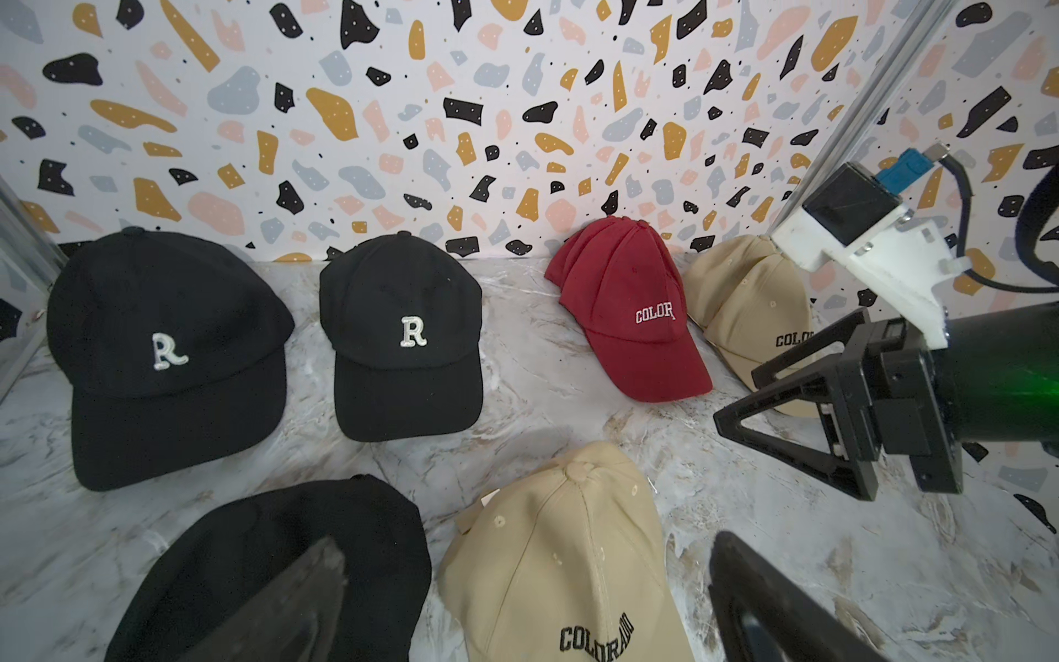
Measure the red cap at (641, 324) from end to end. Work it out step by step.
Real span ≈ 26.3 cm
Edge pixels: (586, 227), (683, 398)
Span in pixels = √((683 − 586)² + (398 − 227)²) = 197 px
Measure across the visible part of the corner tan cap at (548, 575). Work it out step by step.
Real span ≈ 17.8 cm
Edge pixels: (443, 601), (663, 547)
Span in pixels = √((663 − 443)² + (601 − 547)²) = 227 px
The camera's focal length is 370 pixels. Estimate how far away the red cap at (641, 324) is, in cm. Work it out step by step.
Distance = focal length × real span / span in pixels = 370 × 26.3 / 197 = 49.4 cm
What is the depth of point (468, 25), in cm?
42.3
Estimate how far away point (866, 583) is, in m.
0.370
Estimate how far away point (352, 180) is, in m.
0.506
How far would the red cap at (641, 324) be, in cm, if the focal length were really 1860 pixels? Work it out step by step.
Distance = focal length × real span / span in pixels = 1860 × 26.3 / 197 = 248.3 cm
